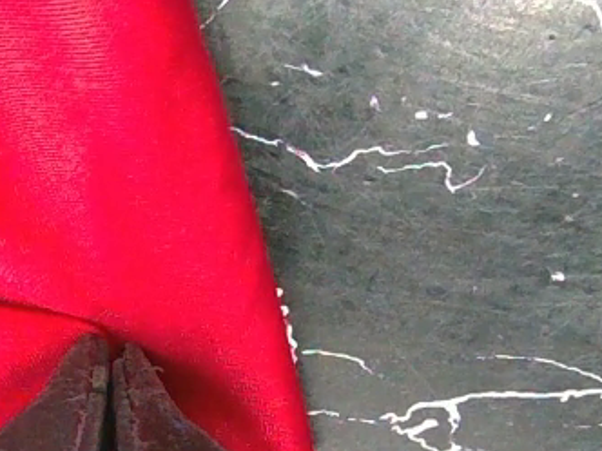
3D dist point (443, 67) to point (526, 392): 0.063 meters
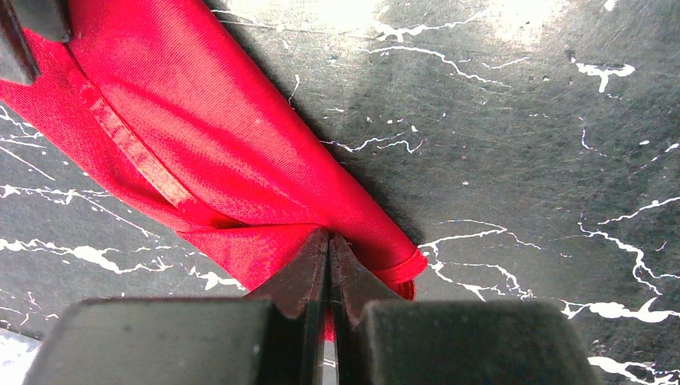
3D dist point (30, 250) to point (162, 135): 0.137 meters
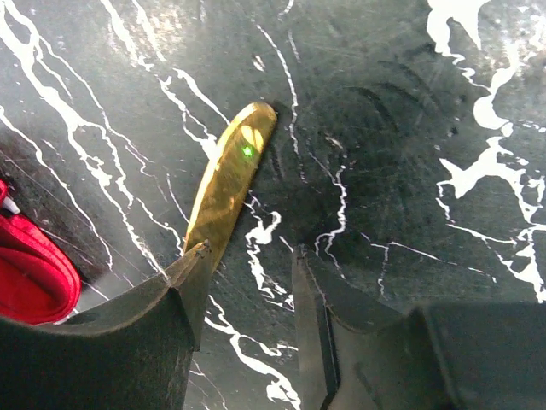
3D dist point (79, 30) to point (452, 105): 0.128 meters
